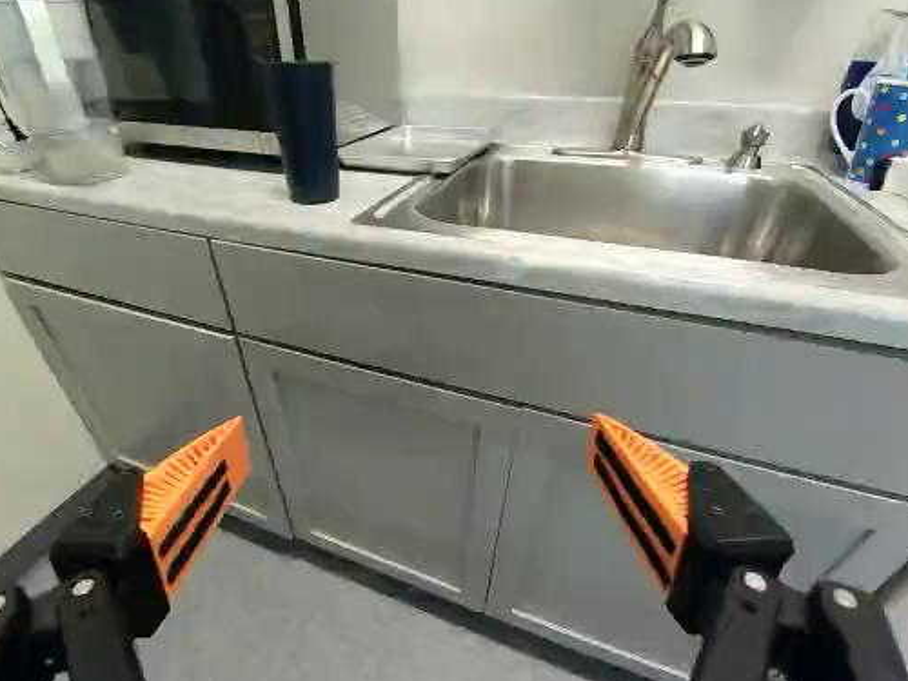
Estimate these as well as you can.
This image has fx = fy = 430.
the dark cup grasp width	7.7 cm
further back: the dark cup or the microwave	the microwave
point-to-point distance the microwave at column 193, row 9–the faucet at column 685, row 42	70.3 cm
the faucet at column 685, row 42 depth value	56.0 cm
